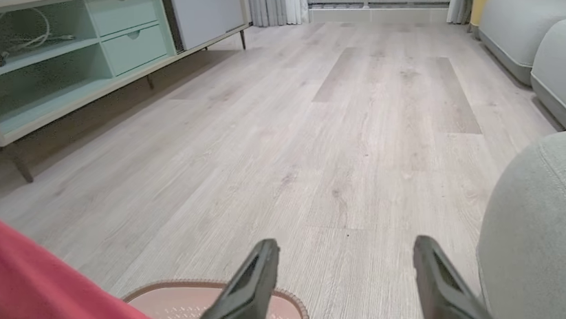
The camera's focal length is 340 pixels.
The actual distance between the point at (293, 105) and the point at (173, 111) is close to 1.9 feet.
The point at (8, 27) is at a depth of 4.7 feet.
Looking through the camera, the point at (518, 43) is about 5.2 feet away.
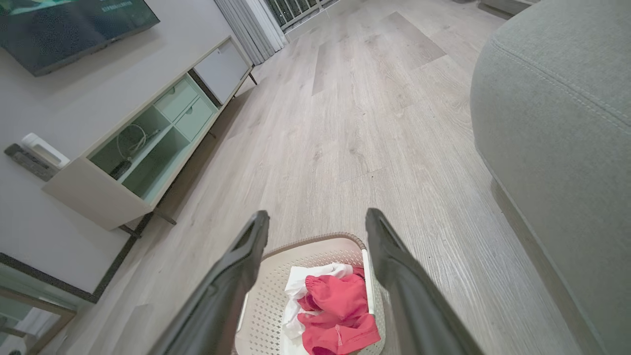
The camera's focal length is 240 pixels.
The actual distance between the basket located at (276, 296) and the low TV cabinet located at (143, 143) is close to 4.3 feet.
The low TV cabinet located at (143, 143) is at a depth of 4.7 feet.
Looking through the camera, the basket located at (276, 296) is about 2.0 feet away.
